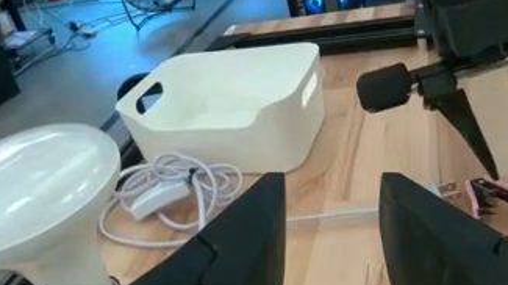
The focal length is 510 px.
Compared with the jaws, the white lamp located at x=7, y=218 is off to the left.
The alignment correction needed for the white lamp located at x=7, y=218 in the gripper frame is 13.1 cm left and 6.3 cm down.
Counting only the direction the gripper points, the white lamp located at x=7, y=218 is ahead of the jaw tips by 8.9 cm.
